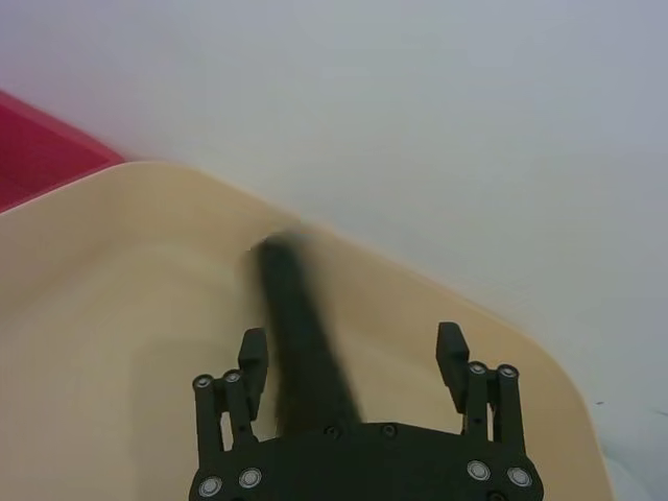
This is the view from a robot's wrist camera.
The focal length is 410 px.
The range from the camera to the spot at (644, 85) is 19 cm.
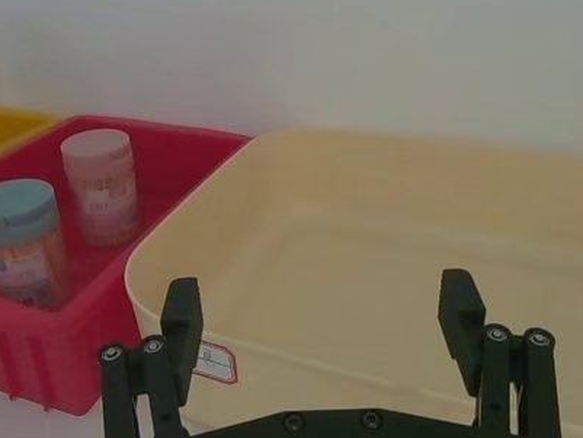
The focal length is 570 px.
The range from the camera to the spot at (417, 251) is 44 cm.
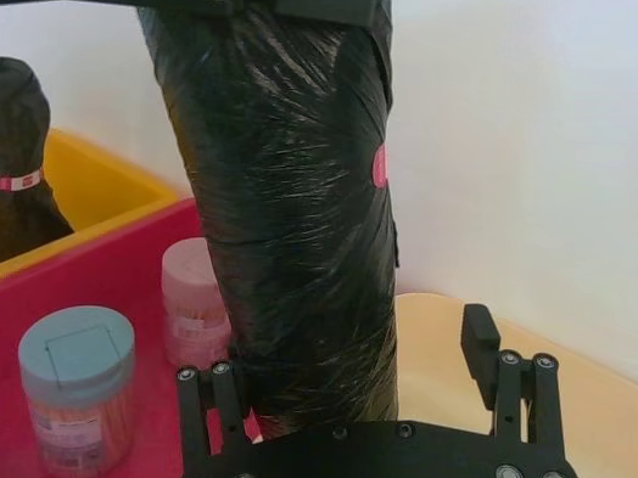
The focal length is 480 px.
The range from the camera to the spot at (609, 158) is 24 cm.
